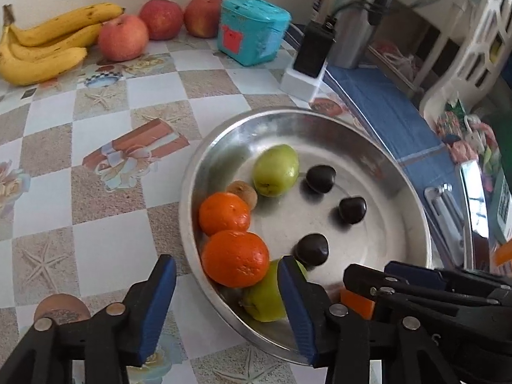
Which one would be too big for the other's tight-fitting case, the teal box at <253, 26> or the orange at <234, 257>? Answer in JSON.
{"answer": "the teal box"}
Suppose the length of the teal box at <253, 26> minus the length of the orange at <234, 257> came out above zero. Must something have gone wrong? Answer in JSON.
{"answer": "no"}
